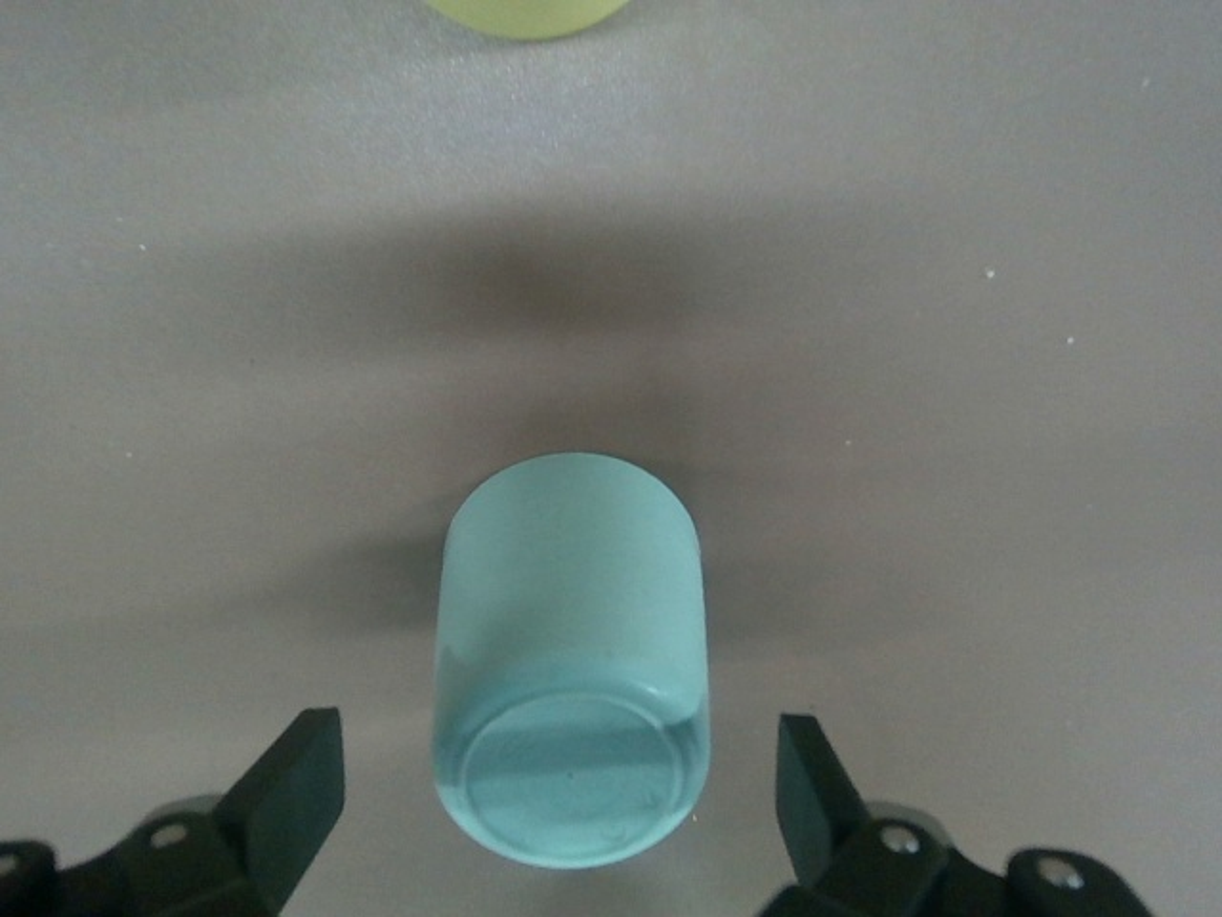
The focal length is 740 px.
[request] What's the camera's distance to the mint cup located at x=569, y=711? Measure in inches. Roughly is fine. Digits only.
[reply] 5
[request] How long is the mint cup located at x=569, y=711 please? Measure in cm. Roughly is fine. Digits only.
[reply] 10
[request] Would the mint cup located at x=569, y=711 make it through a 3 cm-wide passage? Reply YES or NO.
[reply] NO
